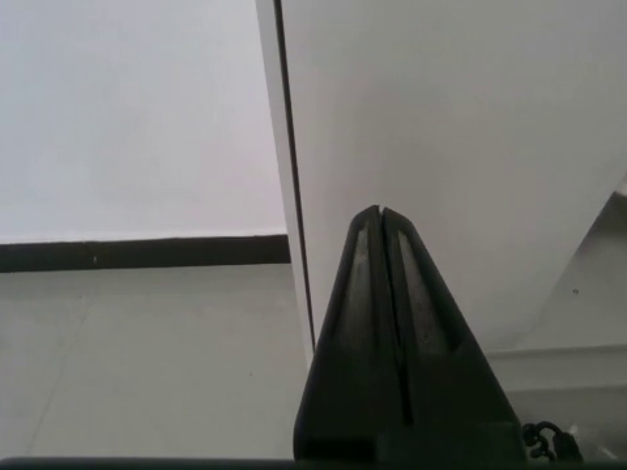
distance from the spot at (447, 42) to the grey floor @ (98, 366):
77cm.
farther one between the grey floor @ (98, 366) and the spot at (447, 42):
The grey floor @ (98, 366).
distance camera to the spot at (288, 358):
76cm.
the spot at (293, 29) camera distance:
25cm.
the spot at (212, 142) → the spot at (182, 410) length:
43cm.
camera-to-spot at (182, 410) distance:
71cm.
